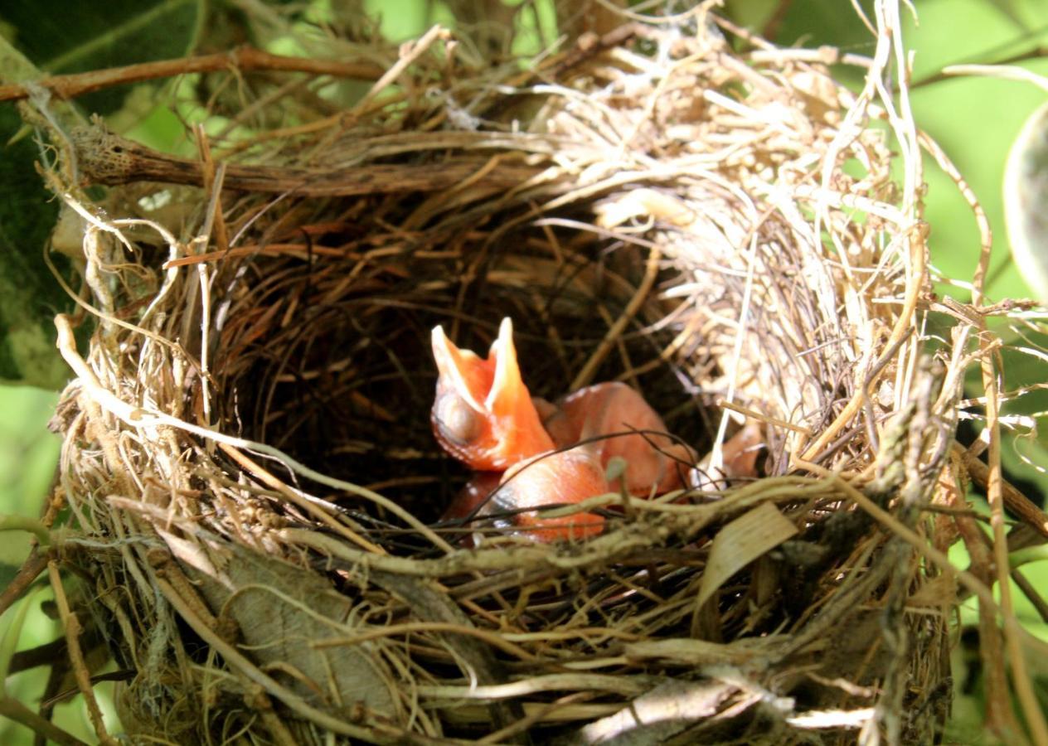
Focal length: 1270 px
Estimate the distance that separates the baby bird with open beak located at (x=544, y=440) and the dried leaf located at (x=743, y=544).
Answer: Roughly 5.7 centimeters
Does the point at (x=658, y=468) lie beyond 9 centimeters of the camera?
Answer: Yes
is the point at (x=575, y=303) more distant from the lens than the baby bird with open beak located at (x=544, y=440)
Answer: Yes
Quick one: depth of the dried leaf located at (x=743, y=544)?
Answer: Roughly 12.9 centimeters
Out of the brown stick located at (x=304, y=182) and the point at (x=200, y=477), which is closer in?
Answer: The point at (x=200, y=477)
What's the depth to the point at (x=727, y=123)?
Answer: Roughly 18.6 centimeters
